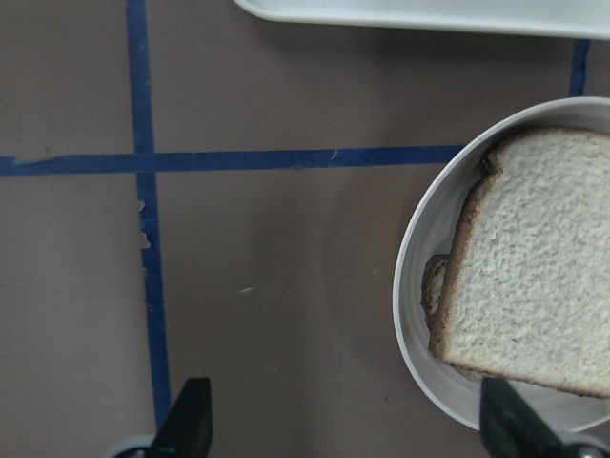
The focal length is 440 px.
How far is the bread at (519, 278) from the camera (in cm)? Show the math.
Physical span ~ 12.9 cm
Edge pixels: (519, 135), (519, 380)
Apparent span = 380 - 135 = 245 px
Depth = focal length * physical span / apparent span = 440 * 12.9 / 245 = 23.2 cm
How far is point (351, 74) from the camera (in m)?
0.23
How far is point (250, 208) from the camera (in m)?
0.24
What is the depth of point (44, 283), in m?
0.24
